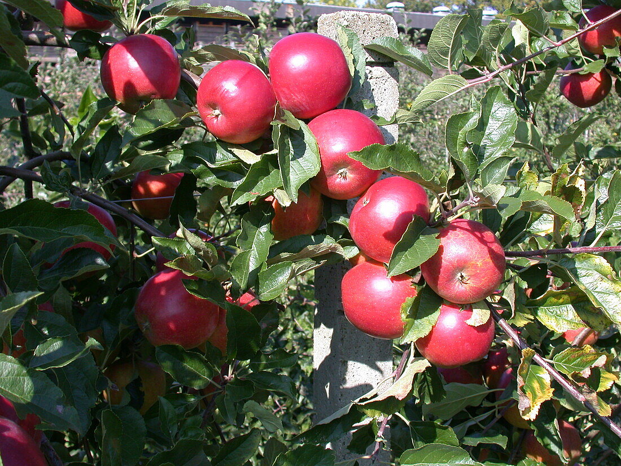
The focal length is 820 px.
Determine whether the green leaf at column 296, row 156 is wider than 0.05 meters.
no
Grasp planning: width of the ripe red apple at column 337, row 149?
0.078 meters
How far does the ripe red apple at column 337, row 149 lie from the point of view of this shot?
0.704 meters
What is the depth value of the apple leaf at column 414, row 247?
0.645 meters
